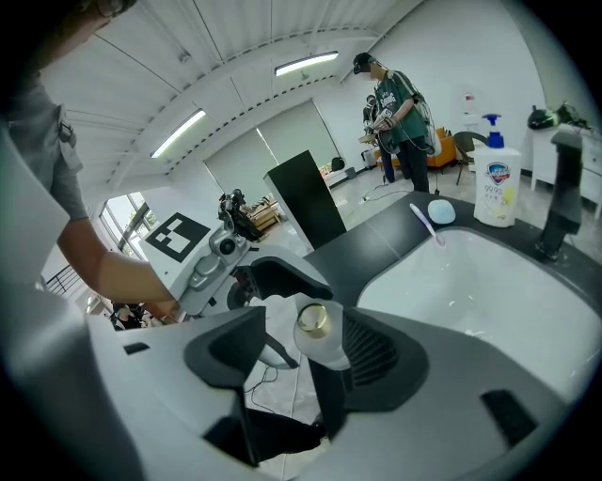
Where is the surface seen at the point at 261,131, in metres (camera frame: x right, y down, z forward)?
(-1.071, -2.852, 3.207)

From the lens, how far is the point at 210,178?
3.354m

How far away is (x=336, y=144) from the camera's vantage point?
11.629 feet

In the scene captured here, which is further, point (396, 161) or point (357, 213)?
point (396, 161)

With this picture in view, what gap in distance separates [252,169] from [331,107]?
2827mm

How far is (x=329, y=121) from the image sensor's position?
323.1 cm

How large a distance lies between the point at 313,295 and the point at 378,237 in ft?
0.782

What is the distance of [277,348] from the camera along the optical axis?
10.0 cm

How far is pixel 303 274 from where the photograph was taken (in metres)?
0.162

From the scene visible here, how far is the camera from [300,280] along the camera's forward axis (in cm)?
16.6

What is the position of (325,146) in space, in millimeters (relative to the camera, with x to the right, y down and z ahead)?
(719, -2664, 3644)

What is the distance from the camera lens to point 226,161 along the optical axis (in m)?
3.355

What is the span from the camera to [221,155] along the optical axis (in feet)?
10.705

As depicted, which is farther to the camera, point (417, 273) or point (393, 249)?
point (393, 249)

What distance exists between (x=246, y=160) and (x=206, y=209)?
1821 mm

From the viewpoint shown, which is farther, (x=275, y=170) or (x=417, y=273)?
(x=275, y=170)

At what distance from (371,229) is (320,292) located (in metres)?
0.265
